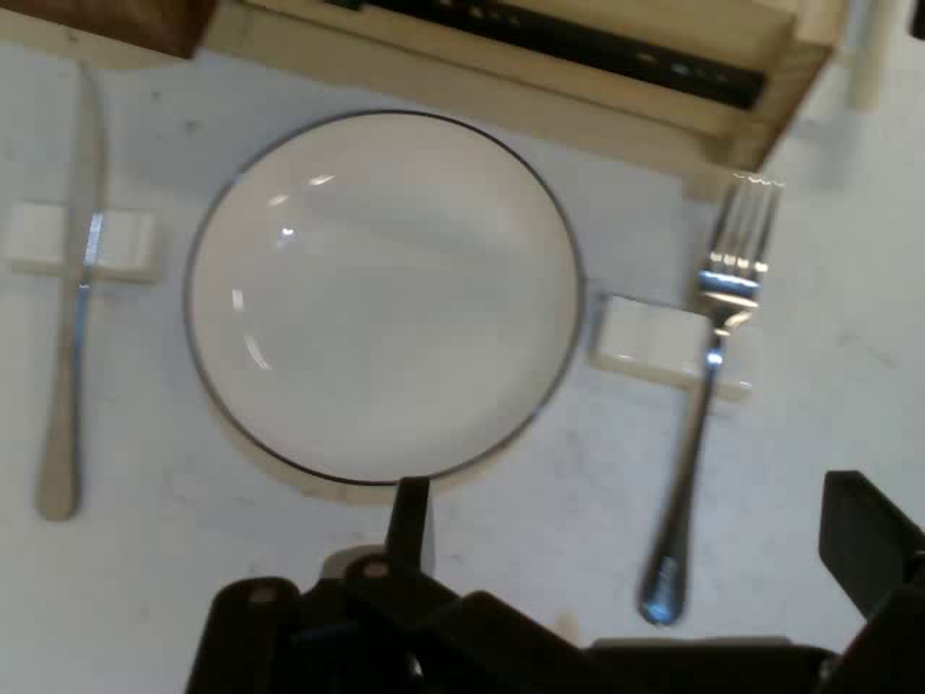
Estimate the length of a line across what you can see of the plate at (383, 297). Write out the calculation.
Real span: about 18.4 cm
Edge pixels: (188, 329), (579, 264)
Span in pixels = sqrt((579 - 188)^2 + (329 - 264)^2) = 396 px
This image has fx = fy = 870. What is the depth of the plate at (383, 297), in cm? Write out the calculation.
Depth = focal length * real span / span in pixels = 870 * 18.4 / 396 = 40.4 cm
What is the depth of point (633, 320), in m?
0.411
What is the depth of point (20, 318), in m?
0.436
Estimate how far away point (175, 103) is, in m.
0.468
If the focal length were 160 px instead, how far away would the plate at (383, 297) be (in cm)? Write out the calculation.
Depth = focal length * real span / span in pixels = 160 * 18.4 / 396 = 7.4 cm
